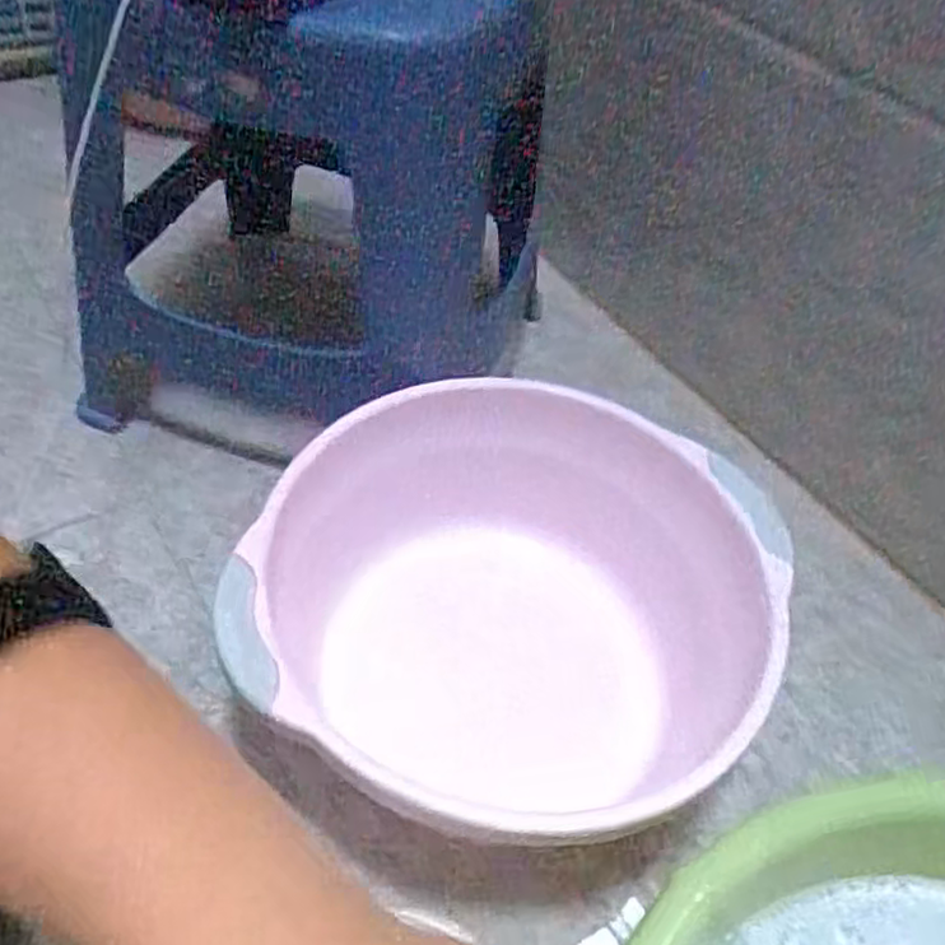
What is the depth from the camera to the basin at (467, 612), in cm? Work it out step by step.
Opposite edges: (212, 612), (791, 612)
True size parallel to the image plane: about 32.4 cm
Size in pixels = 791 - 212 = 579 px
Focal length: about 860 px
Depth = focal length * true size / size in pixels = 860 * 32.4 / 579 = 48.1 cm
